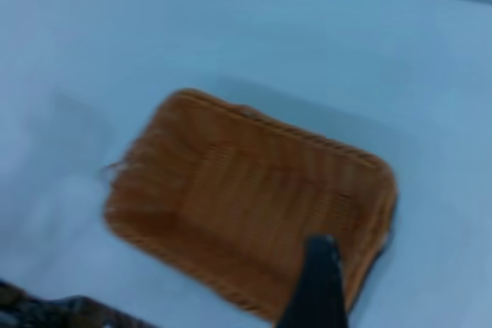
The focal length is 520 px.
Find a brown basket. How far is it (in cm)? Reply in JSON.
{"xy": [222, 189], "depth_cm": 69.7}
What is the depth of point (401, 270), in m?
0.632
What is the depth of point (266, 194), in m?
0.681
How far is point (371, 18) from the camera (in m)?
0.789
